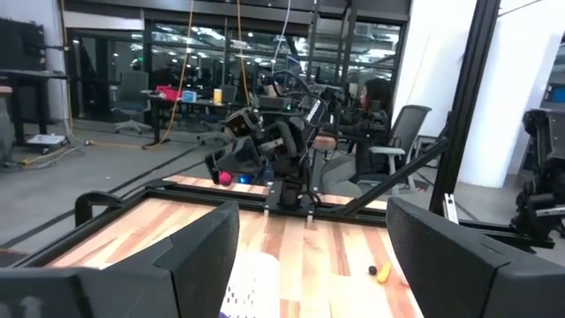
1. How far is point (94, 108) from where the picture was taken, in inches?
200.5 in
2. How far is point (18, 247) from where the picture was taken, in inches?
72.0 in
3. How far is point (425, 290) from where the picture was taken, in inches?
3.2 in
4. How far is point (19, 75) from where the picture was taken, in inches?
128.3 in
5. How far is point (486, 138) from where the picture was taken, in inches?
179.1 in
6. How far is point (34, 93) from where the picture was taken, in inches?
141.5 in
